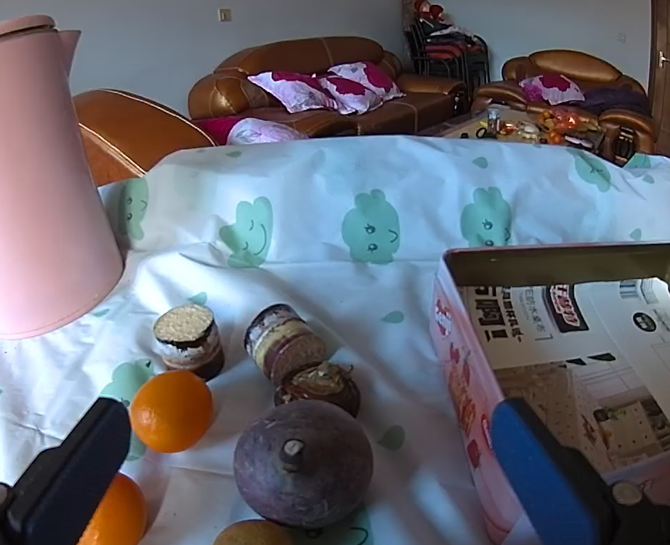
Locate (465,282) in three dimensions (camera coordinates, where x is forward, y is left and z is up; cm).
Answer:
(24.7, -7.6, -0.6)

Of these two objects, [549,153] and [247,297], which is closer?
[247,297]

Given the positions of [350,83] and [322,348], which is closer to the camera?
[322,348]

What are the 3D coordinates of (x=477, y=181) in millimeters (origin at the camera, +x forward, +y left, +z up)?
(334, -116, 73)

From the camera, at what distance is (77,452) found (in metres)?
0.07

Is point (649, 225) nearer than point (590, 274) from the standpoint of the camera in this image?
No

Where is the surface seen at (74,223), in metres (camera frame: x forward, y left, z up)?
(0.267, 0.184, 0.036)

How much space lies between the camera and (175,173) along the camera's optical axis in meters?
0.35

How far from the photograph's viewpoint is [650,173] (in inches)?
12.62

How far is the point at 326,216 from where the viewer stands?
1.110 feet

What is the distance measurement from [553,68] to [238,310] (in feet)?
13.47

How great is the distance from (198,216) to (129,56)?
2336 mm

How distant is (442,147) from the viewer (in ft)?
1.15

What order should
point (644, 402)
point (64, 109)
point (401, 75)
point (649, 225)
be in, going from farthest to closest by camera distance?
point (401, 75), point (649, 225), point (64, 109), point (644, 402)

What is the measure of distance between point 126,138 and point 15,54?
0.95 m

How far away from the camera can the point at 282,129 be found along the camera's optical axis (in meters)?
1.40

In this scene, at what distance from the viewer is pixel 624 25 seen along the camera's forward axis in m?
2.97

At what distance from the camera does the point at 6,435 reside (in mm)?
174

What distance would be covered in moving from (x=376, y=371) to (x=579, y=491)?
6.12 inches

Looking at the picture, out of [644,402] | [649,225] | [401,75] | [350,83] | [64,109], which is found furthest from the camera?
[401,75]

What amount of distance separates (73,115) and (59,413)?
8.24 inches

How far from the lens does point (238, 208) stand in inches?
13.39

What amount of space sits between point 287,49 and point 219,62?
0.48 m
